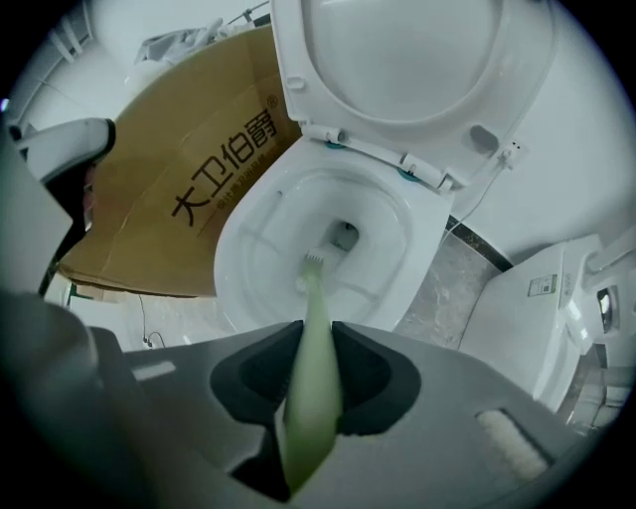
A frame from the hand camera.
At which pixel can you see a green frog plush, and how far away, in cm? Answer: Green frog plush not visible.
whats closer to the camera pixel (290,276) or the toilet bowl at (236,260) Answer: The toilet bowl at (236,260).
Can you estimate how far pixel (381,186) is from pixel (239,313) in cm? Answer: 34.0cm.
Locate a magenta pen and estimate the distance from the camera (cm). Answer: No magenta pen in this image.
Distance of pixel (275,130) relative to pixel (242,184) in cm? Answer: 17.4cm.
